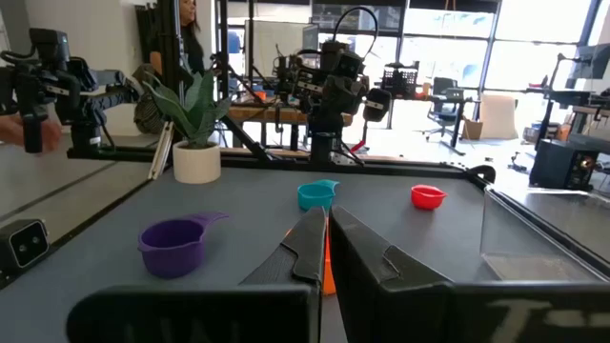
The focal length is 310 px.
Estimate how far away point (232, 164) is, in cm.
77.5
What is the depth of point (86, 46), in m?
3.76
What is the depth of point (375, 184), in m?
0.70
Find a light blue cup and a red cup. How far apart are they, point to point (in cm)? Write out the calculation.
Light blue cup: at (316, 191), depth ≈ 57.9 cm
Red cup: at (429, 195), depth ≈ 56.6 cm
Gap in the image plane ≈ 20.6 cm
Depth gap = 57.9 - 56.6 = 1.3 cm
Distance = √(gap in the image plane² + depth gap²) = √(20.6² + 1.3²) = 20.6 cm
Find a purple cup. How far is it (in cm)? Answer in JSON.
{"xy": [176, 263], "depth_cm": 35.2}
